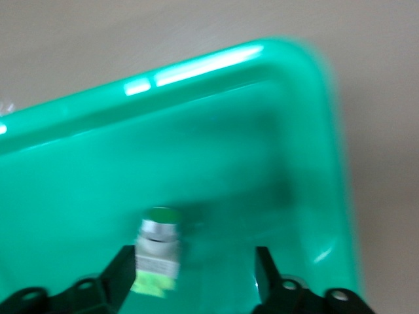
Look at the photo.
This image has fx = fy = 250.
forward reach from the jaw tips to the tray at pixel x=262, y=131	2.9cm
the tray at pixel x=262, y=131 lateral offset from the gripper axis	4.7cm to the right
